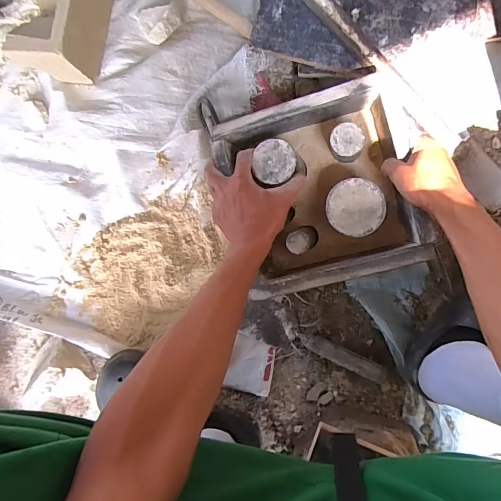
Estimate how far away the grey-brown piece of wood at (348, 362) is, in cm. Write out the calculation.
Edge pixels: (298, 336), (386, 378)
Physical size ≈ 15.2 cm
Size in pixels = √((386 - 298)² + (378 - 336)²) = 98 px
Focal length ≈ 380 px
Distance = focal length · physical size / size in pixels = 380 · 15.2 / 98 = 58.9 cm
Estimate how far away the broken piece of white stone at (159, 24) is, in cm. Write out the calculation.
Edge pixels: (141, 32), (180, 12)
Physical size ≈ 7.1 cm
Size in pixels = √((180 - 141)² + (32 - 12)²) = 44 px
Distance = focal length · physical size / size in pixels = 380 · 7.1 / 44 = 61.3 cm
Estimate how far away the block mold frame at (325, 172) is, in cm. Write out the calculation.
Edge pixels: (296, 97), (348, 280)
Physical size ≈ 26.0 cm
Size in pixels = √((348 - 296)² + (280 - 97)²) = 190 px
Distance = focal length · physical size / size in pixels = 380 · 26.0 / 190 = 52.0 cm
